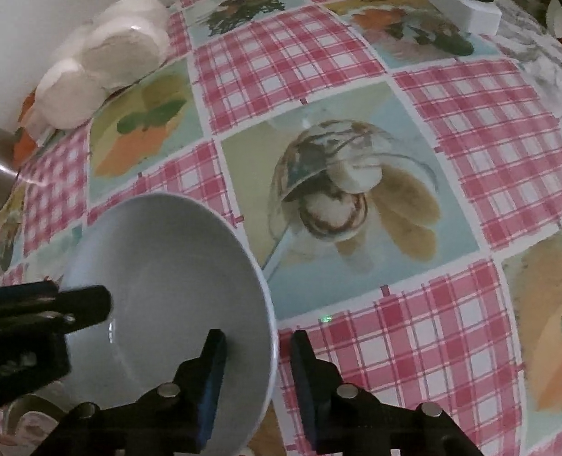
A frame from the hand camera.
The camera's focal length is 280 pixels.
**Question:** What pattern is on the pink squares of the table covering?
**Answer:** Pink and white checks

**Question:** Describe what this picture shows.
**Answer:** A black gripper is at a round white dish on a table covered with a pink checked and food-patterned tablecloth, with some pale objects near the top left.

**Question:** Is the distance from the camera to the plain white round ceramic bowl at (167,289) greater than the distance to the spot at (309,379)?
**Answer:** Yes.

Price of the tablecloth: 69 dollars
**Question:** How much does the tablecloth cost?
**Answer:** The tablecloth costs 69 dollars.

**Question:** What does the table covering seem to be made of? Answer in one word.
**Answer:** Plastic

